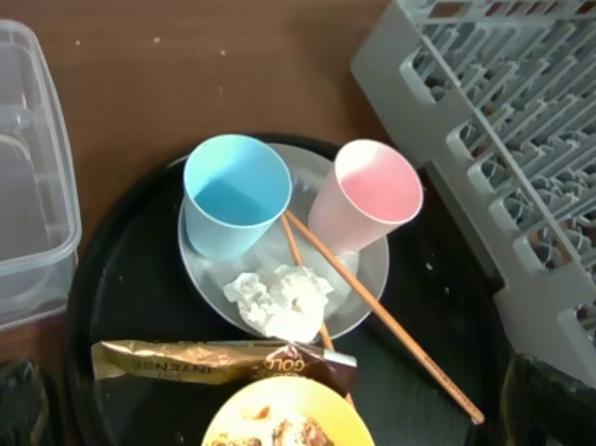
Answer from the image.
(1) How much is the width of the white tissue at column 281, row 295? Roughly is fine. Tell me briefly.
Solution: Around 6 cm across.
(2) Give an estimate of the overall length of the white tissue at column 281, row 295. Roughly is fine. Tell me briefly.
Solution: Best guess, 8 cm.
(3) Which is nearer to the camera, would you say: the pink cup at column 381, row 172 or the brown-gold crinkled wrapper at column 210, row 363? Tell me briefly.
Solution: The brown-gold crinkled wrapper.
